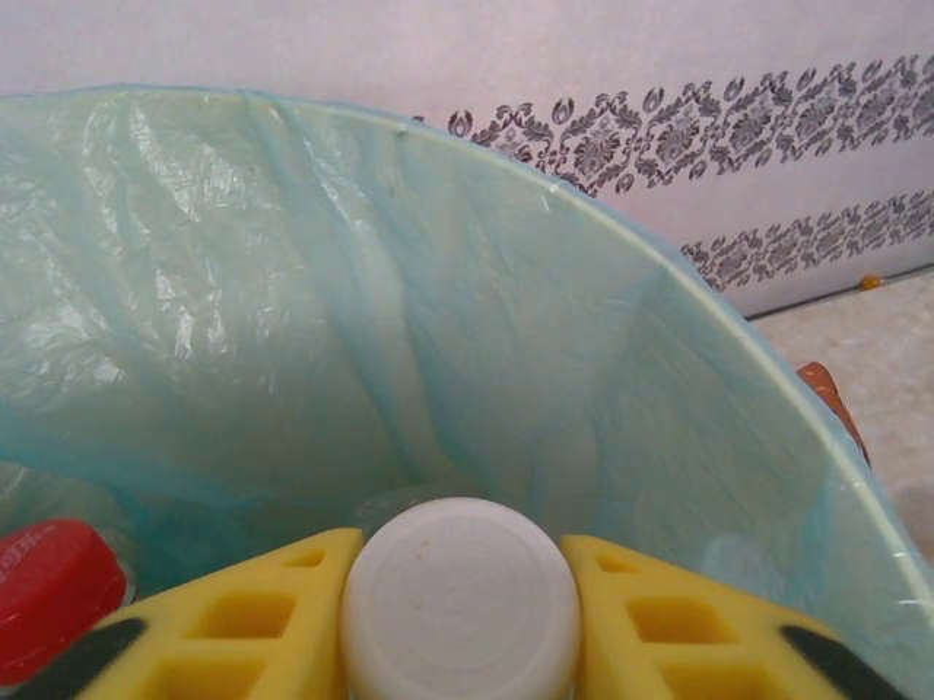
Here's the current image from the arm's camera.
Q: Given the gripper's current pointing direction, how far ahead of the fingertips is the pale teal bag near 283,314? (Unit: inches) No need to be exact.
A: 4 inches from the fingertips.
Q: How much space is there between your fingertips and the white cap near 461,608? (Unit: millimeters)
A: The fingertips are 20 millimeters from the white cap near 461,608.
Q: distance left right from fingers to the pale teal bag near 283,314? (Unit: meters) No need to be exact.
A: 0.06 meters to the left, more or less.
